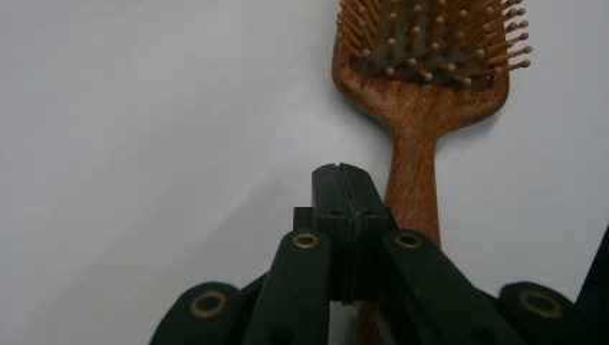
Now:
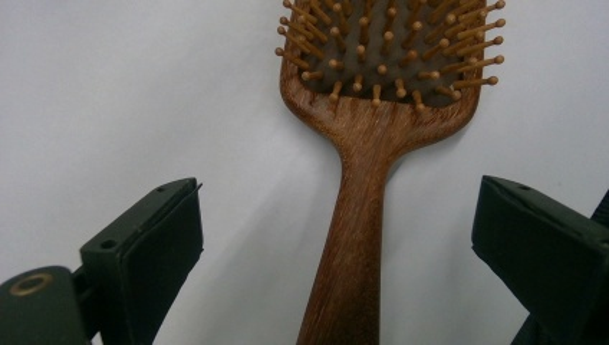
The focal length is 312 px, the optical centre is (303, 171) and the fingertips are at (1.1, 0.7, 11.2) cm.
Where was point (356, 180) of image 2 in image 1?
[409, 147]
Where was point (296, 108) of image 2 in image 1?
[349, 89]
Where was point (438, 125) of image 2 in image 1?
[478, 105]
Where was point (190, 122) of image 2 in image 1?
[242, 107]
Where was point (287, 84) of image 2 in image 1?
[341, 69]
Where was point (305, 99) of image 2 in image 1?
[357, 82]
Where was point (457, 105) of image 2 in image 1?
[492, 90]
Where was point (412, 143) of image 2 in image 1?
[456, 119]
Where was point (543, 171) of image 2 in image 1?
[570, 155]
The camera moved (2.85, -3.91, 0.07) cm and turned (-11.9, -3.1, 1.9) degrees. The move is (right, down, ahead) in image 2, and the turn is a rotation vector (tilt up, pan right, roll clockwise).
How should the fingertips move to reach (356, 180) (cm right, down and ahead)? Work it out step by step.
In image 1: (409, 147)
Lens distortion: small
With the camera's turn undone = (409, 147) rotated by (11.9, 3.1, -1.9) degrees = (431, 74)
Disparity in y = 74 - 180 = -106 px
Pixels from centre = 74 - 171 = -97 px
Depth = (focal length · move down - pixels from centre · move ahead) / disparity = (312 · (-3.91) - (-97) · 0.07) / (-106) = (-1219.92 - (-6.79)) / (-106) = -1213.13 / (-106) = 11.4 cm
Right of the camera = (x - centre x) · depth / focal length = (356 - 303) · 11.4 / 312 = 1.9 cm
Down from the camera = (y - centre y) · depth / focal length = (180 - 171) · 11.4 / 312 = 0.3 cm
From the fingertips = (right, down, depth) - fingertips = (1.9, 0.3, 11.4) - (1.1, 0.7, 11.2) = (0.8, -0.4, 0.2) cm
Is that point where the fingertips would close? yes
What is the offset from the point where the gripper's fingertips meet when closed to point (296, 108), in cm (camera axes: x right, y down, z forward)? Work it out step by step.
In image 1: (349, 89)
Lens distortion: small
With the camera's turn undone = (349, 89) rotated by (11.9, 3.1, -1.9) degrees = (367, 11)
Disparity in y = 11 - 108 = -97 px
Pixels from centre = 11 - 171 = -160 px
Depth = (focal length · move down - pixels from centre · move ahead) / disparity = (312 · (-3.91) - (-160) · 0.07) / (-97) = (-1219.92 - (-11.2)) / (-97) = -1208.72 / (-97) = 12.5 cm
Right of the camera = (x - centre x) · depth / focal length = (296 - 303) · 12.5 / 312 = -0.3 cm
Down from the camera = (y - centre y) · depth / focal length = (108 - 171) · 12.5 / 312 = -2.5 cm
From the fingertips = (right, down, depth) - fingertips = (-0.3, -2.5, 12.5) - (1.1, 0.7, 11.2) = (-1.4, -3.2, 1.3) cm
Is that point where the fingertips would close? no
